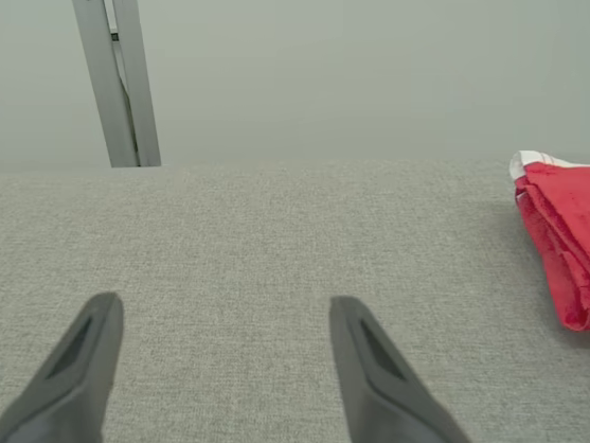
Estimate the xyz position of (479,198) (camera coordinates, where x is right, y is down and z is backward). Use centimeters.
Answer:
(12.1, -1.4, -37.6)

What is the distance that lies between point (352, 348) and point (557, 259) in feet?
0.711

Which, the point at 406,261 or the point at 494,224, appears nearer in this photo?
the point at 406,261

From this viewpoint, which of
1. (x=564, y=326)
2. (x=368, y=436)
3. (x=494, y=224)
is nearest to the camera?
(x=368, y=436)

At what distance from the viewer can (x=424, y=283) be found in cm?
28.5

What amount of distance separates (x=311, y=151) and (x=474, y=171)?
363 millimetres

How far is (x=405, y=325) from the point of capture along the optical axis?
25.6cm

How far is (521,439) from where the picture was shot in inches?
8.16

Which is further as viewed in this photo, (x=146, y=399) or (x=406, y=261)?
(x=406, y=261)

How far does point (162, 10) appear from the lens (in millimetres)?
655

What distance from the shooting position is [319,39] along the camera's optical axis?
0.685 meters

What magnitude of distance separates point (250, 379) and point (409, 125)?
58.5 centimetres

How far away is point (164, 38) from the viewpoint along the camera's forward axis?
2.204ft

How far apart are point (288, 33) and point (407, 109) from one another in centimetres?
18.7

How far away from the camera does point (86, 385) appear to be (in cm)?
7.8

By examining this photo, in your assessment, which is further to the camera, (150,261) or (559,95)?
(559,95)

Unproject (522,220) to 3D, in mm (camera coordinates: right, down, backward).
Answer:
(138, 1, -349)

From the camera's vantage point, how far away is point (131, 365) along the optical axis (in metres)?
0.228

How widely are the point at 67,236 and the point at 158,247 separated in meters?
0.065

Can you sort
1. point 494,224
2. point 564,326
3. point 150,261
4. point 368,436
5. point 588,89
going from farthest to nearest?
point 588,89 → point 494,224 → point 150,261 → point 564,326 → point 368,436

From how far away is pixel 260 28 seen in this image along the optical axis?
67.4cm

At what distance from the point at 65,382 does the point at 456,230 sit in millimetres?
289

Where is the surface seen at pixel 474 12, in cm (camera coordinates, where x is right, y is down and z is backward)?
(20.9, -24.7, -68.3)
